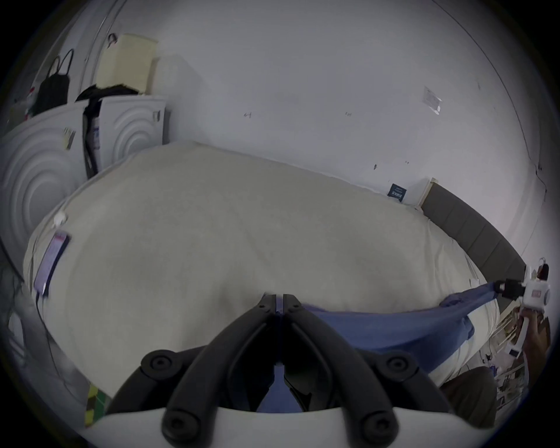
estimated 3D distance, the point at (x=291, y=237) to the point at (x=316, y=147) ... 0.91 m
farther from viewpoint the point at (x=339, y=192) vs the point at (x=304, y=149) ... the point at (x=304, y=149)
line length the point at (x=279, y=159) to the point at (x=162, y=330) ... 1.14 m
